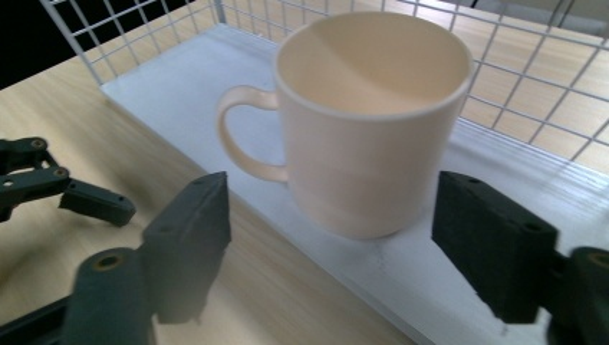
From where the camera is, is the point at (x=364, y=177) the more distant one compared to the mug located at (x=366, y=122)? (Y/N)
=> Y
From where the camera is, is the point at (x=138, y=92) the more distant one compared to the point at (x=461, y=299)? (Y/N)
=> Y
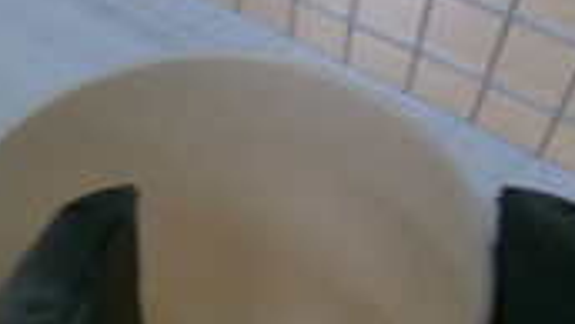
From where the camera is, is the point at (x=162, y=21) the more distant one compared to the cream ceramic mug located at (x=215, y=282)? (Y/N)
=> Y
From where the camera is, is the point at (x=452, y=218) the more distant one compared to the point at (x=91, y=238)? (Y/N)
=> Y
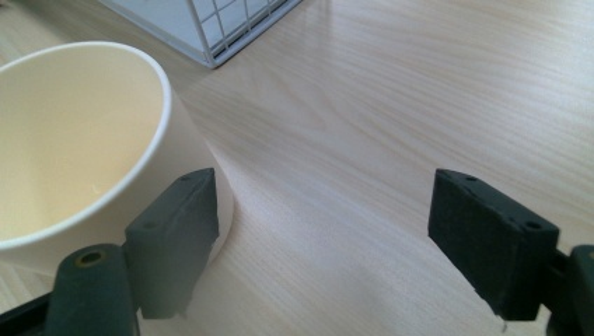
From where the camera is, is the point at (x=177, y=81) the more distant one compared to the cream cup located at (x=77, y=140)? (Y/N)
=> Y
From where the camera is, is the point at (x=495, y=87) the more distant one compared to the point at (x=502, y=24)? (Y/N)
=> N
